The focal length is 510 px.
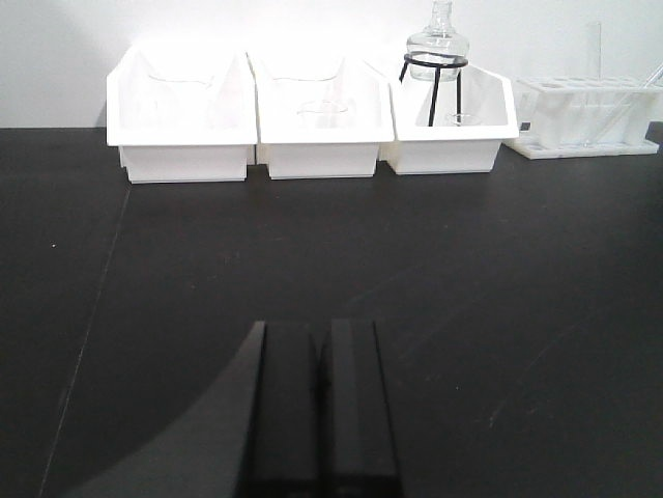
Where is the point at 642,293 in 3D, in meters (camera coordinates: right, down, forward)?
(0.275, 0.057, 0.438)

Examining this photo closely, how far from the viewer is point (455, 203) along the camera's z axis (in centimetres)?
57.8

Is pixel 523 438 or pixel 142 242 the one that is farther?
pixel 142 242

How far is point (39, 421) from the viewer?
0.960 ft

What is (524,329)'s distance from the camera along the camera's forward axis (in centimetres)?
38.7

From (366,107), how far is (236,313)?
1.198 feet

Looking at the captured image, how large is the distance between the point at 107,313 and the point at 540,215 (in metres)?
0.445

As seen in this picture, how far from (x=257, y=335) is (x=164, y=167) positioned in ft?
1.645

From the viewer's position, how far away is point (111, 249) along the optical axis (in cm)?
46.0

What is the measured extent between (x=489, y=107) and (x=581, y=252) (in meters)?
0.244

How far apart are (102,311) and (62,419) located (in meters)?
0.100

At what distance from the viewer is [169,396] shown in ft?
1.029

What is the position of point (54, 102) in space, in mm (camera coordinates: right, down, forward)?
(-368, -173, 719)

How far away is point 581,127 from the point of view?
0.744 m

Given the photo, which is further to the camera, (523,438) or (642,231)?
(642,231)

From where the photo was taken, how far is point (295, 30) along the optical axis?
2.415 ft

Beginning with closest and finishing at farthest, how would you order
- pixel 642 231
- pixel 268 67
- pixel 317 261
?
pixel 317 261 → pixel 642 231 → pixel 268 67

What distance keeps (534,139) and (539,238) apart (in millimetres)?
293

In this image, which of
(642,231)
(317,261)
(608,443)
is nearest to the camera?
(608,443)

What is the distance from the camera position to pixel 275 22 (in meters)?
0.726

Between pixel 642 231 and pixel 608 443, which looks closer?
pixel 608 443

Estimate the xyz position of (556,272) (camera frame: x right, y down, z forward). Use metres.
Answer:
(0.213, 0.041, 0.461)

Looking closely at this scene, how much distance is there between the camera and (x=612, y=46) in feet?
2.793
